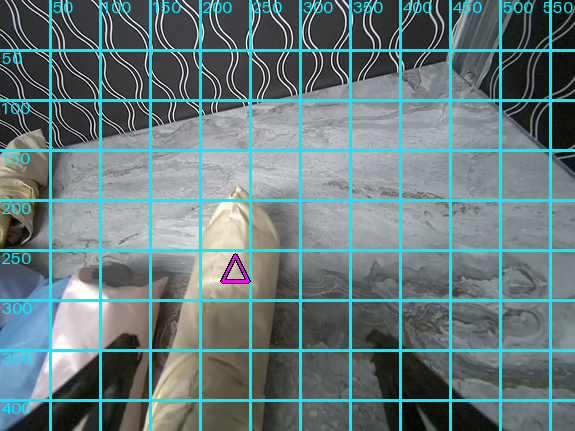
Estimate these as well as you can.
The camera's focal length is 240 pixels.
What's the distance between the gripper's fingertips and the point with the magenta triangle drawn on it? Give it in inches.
2.4 inches.
